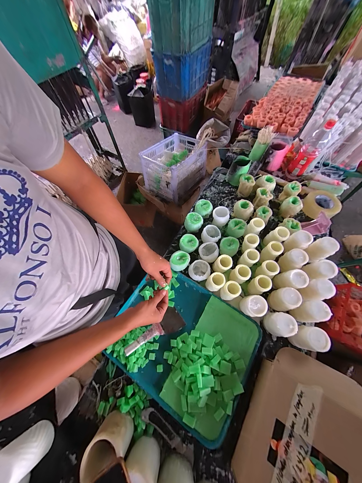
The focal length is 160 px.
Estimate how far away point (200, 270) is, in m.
0.56
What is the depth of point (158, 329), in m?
0.52
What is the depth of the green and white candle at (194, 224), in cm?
68.2
